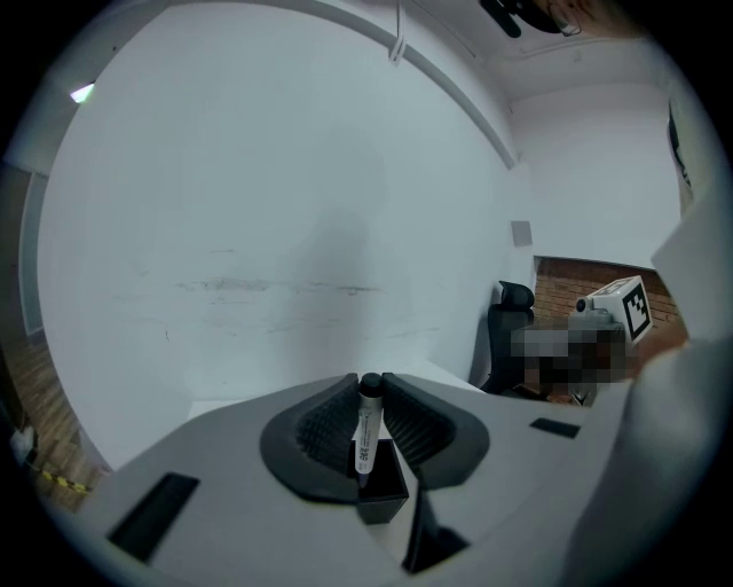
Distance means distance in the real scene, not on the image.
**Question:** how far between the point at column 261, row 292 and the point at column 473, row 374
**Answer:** Around 1.298m, point to point.

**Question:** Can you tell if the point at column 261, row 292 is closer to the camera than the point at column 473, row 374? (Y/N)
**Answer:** Y

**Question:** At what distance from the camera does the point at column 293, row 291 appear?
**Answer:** The camera is 0.374m from the point at column 293, row 291.

